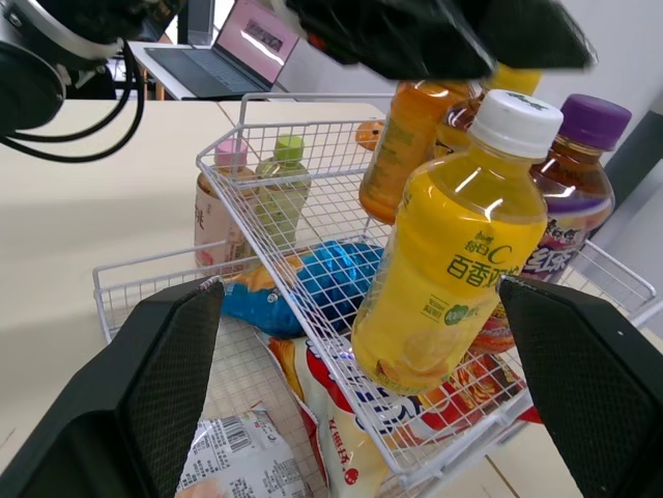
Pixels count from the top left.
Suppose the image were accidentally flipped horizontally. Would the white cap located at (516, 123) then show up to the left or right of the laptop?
left

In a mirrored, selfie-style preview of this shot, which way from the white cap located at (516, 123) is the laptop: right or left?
right

